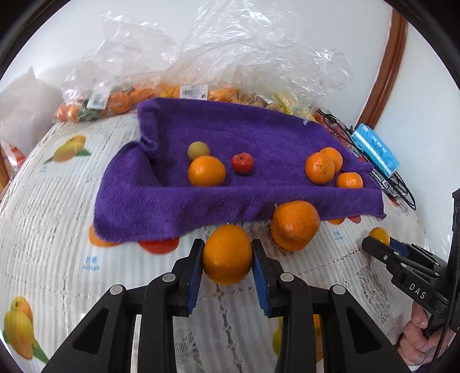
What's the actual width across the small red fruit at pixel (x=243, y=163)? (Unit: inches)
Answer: 1.0 in.
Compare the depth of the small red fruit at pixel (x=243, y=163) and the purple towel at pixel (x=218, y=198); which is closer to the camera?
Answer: The purple towel.
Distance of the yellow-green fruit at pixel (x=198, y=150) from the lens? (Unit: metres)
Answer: 0.178 m.
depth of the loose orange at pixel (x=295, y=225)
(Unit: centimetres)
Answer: 12.6 cm.
